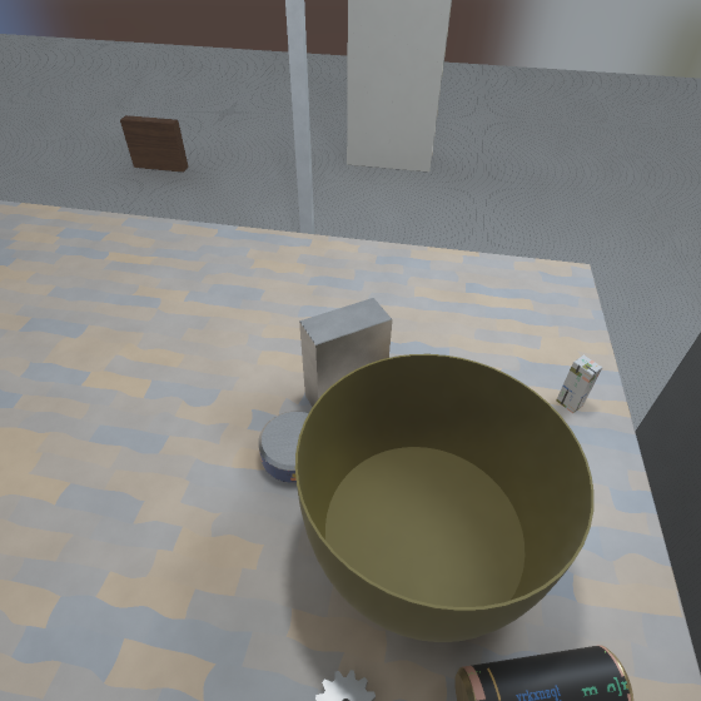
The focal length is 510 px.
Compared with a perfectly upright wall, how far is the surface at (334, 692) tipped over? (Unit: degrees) 90
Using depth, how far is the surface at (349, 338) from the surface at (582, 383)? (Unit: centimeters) 30.2
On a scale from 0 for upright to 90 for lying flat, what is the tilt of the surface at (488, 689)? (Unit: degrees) 82
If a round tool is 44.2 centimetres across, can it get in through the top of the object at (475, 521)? no
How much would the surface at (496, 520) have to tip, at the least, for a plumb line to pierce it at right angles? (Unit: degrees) 0
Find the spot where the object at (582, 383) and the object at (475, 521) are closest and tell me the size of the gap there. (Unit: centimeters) 14.5
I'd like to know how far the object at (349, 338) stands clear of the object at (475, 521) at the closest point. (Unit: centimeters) 6.1
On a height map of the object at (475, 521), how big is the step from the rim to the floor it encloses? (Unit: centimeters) 13.7
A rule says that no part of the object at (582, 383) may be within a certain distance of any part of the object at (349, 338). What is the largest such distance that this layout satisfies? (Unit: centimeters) 23.0
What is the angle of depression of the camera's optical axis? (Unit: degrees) 44
